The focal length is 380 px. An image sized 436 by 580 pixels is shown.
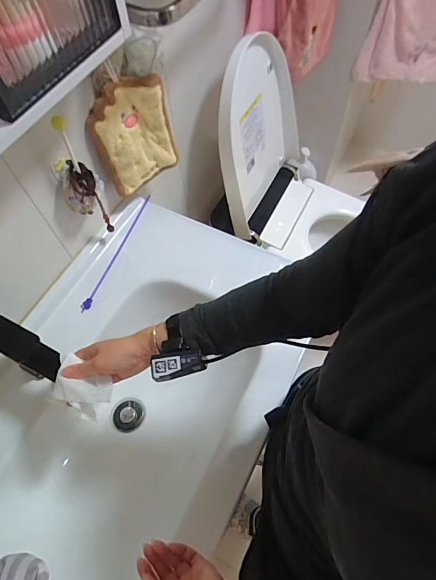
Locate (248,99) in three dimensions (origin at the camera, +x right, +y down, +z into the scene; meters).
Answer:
(0.086, -0.537, 1.071)

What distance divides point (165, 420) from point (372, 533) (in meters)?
0.593

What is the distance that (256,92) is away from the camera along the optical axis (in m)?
1.080

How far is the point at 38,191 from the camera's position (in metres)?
0.616

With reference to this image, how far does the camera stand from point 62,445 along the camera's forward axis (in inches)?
27.71

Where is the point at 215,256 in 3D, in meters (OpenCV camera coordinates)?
(-0.006, -0.069, 0.778)

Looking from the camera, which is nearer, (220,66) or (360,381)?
(360,381)

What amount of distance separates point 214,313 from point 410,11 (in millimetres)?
1293

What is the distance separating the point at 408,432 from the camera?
0.717 ft

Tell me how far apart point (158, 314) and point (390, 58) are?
123.0cm

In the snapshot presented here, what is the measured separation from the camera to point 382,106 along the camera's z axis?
69.88 inches

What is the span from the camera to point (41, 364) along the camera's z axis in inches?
21.72

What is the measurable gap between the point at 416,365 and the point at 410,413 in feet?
0.091

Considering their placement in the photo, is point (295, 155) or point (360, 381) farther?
point (295, 155)

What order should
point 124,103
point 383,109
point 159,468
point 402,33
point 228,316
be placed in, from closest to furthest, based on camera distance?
point 228,316 < point 124,103 < point 159,468 < point 402,33 < point 383,109

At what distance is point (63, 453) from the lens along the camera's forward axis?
27.57 inches

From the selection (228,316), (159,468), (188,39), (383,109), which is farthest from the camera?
(383,109)

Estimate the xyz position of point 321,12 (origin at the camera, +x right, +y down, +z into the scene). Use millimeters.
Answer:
(303, -812, 1113)

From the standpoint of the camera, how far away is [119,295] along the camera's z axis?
744 mm

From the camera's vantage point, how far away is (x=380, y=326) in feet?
0.828

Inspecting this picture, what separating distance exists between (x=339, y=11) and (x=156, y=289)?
44.82 inches

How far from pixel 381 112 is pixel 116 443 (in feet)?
6.186

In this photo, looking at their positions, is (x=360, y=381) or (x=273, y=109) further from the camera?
(x=273, y=109)
